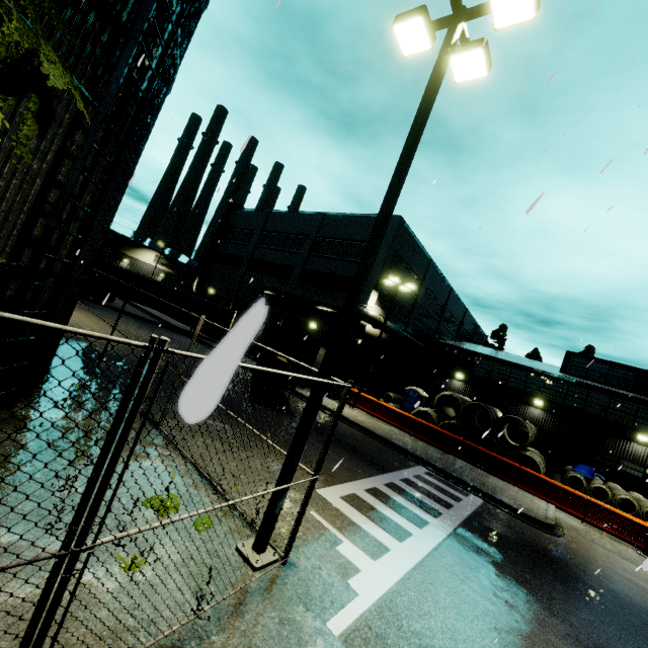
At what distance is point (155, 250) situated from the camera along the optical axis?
186 feet

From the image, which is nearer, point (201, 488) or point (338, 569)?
point (338, 569)

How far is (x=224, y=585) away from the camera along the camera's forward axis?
13.3 feet

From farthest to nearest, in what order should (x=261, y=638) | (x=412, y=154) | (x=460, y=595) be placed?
(x=460, y=595)
(x=412, y=154)
(x=261, y=638)

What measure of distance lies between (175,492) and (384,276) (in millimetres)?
22080

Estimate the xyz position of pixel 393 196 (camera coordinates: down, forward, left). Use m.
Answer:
(-2.16, 5.50, -1.18)

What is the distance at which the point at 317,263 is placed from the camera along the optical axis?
29234mm

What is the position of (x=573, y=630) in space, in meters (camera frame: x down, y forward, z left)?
(6.37, 6.73, -5.19)

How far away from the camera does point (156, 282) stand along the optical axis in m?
29.0

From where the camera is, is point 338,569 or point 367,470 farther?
point 367,470

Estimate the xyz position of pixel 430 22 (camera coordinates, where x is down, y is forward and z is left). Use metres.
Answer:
(-5.69, 6.12, -2.02)

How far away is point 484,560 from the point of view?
8305 mm

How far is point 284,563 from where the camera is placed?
524cm

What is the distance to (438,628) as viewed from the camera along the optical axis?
5344mm

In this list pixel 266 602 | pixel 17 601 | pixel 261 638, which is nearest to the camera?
pixel 17 601

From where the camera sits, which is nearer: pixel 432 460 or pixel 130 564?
pixel 130 564

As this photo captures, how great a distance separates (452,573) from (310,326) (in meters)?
21.6

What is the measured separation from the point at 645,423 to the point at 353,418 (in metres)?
19.8

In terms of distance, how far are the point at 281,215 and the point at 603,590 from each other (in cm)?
3360

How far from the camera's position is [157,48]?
6.93 m

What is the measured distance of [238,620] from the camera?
4.02m

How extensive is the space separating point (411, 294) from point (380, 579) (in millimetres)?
26677

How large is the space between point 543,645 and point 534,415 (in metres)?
22.7
